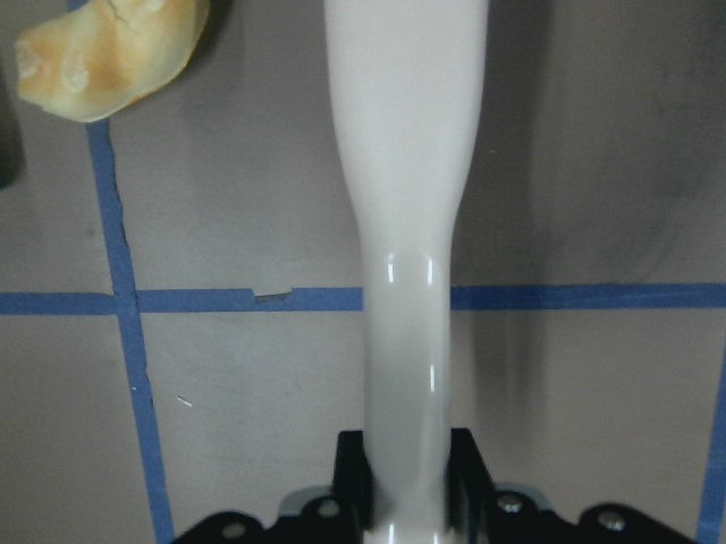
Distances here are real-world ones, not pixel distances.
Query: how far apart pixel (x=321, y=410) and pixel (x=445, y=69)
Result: 15 cm
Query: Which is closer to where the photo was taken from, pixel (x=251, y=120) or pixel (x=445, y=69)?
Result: pixel (x=445, y=69)
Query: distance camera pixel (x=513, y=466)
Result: 22 cm
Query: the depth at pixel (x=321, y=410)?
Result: 22 cm
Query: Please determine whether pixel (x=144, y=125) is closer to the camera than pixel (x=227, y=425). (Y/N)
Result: Y
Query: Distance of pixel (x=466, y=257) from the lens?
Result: 20 cm
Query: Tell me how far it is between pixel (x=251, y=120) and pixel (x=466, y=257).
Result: 10 cm
